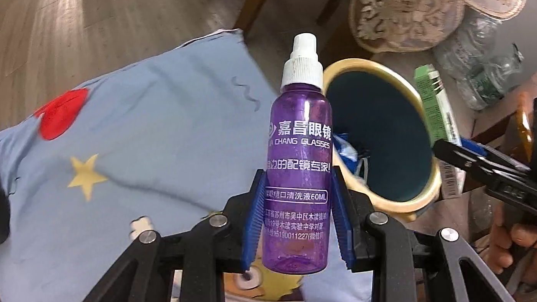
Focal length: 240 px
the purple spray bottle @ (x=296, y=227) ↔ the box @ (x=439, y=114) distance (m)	0.166
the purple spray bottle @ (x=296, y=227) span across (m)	0.029
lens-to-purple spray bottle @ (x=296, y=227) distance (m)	0.095
